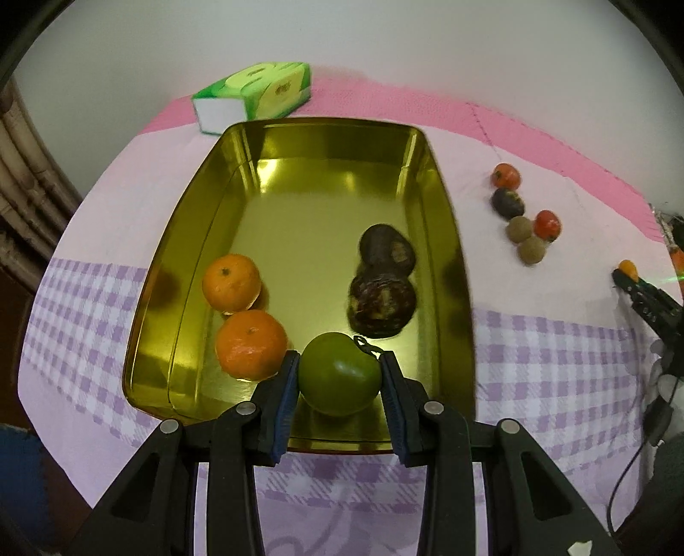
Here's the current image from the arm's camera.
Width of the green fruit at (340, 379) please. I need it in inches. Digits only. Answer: 1.4
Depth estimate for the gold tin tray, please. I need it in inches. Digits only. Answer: 8.4
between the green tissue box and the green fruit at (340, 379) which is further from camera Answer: green tissue box
